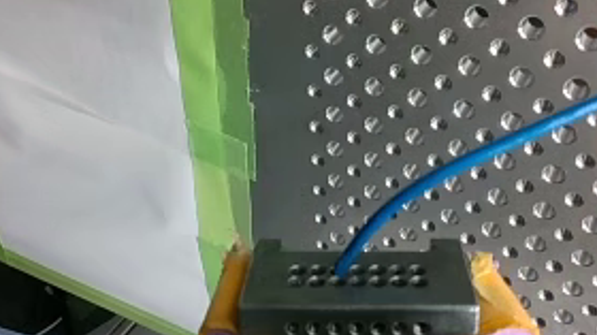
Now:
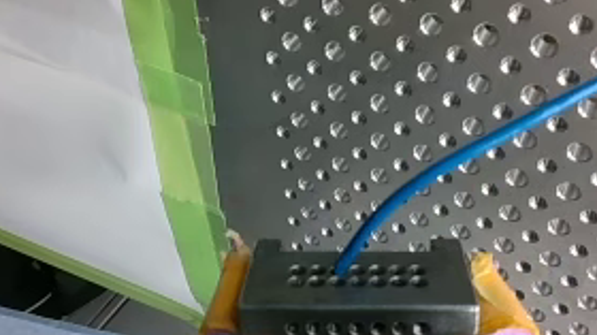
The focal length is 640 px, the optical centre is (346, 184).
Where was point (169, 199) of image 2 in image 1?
[205, 243]
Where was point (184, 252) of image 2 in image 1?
[213, 292]
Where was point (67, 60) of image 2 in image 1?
[118, 115]
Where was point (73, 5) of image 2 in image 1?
[130, 68]
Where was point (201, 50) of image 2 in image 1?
[249, 116]
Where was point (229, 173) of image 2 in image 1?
[265, 224]
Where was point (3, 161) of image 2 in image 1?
[41, 198]
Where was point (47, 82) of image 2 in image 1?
[96, 132]
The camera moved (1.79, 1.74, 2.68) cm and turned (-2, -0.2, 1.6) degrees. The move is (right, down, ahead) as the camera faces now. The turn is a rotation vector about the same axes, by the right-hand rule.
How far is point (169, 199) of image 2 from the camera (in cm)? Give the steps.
Same point in image 1: (205, 243)
Lens distortion: small
Without the rotation = (205, 243) rotated by (2, 0.2, -1.6) degrees = (209, 224)
Disparity in x = 209 - 169 = 40 px
Pixels from centre = 209 - 346 = -137 px
Depth = (focal length * move right - pixels from centre * move ahead) / disparity = (640 * 1.79 - (-137) * 2.68) / 40 = (1145.6 - (-367.16)) / 40 = 1512.76 / 40 = 37.8 cm
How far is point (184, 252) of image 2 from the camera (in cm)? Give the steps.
Same point in image 1: (213, 292)
Lens distortion: small
Without the rotation = (213, 292) rotated by (2, 0.2, -1.6) degrees = (219, 273)
Disparity in x = 219 - 184 = 35 px
Pixels from centre = 219 - 346 = -127 px
Depth = (focal length * move right - pixels from centre * move ahead) / disparity = (640 * 1.79 - (-127) * 2.68) / 35 = (1145.6 - (-340.36)) / 35 = 1485.96 / 35 = 42.5 cm
